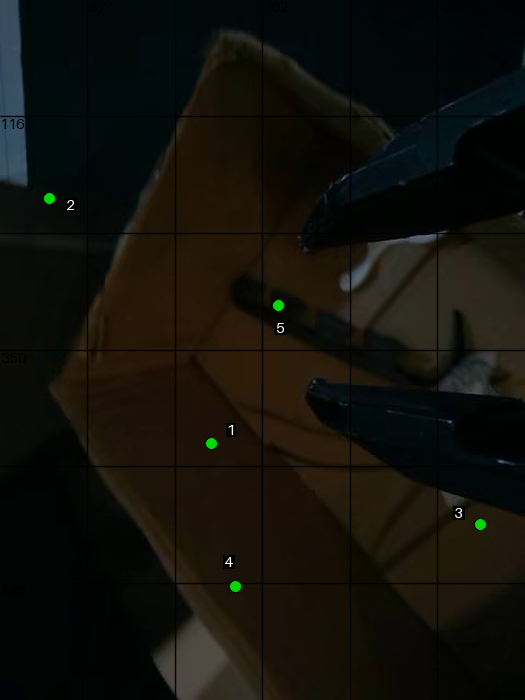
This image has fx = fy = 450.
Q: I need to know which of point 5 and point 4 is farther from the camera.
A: point 5
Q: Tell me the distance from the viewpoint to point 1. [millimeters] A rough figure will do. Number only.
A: 405
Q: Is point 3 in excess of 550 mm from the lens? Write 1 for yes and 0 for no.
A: 0
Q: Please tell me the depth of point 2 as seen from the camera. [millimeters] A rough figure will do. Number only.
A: 446
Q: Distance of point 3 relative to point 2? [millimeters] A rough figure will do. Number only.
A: 488
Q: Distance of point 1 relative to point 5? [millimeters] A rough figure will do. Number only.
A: 141
